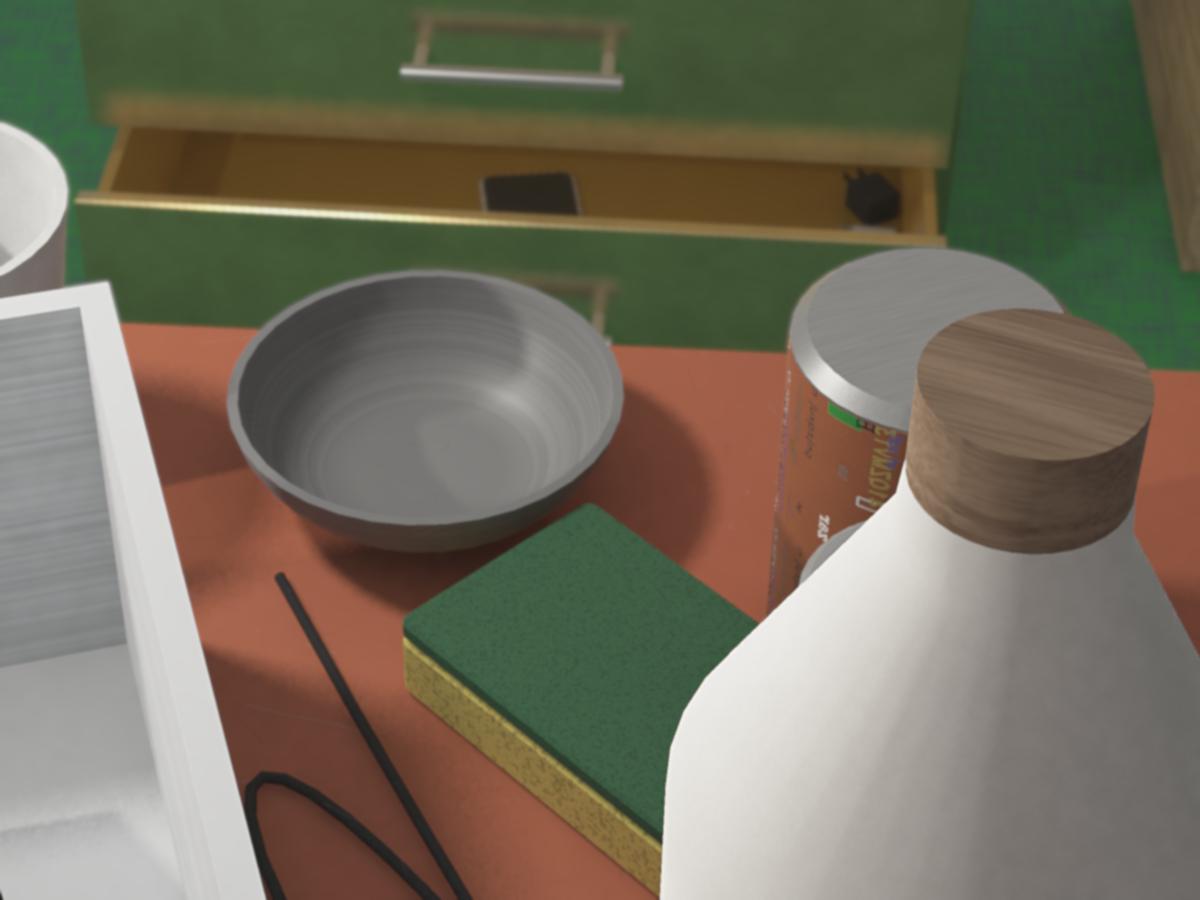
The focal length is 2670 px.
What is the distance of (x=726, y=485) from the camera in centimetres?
78.7

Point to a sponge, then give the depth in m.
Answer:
(577, 672), 0.692 m

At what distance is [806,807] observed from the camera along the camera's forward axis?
360 mm

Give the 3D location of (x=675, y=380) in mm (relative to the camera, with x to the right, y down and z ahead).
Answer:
(23, -21, 823)

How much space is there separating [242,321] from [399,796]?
1.161 m

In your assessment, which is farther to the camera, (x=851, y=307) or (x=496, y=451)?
(x=496, y=451)

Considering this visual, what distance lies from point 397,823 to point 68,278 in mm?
1345

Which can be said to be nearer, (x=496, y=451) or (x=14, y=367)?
(x=14, y=367)

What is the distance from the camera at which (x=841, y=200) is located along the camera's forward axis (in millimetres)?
2028

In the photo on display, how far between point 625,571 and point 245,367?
0.439ft

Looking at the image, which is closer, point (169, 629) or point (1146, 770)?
point (1146, 770)

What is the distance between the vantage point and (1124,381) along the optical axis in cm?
33.8

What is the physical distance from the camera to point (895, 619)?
0.350 meters

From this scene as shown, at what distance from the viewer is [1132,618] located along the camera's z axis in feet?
1.149

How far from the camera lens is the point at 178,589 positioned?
0.578m

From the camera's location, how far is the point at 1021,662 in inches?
13.55

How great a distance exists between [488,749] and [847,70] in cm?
109.6

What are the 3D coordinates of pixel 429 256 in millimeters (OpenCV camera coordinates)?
(-113, -129, 1775)
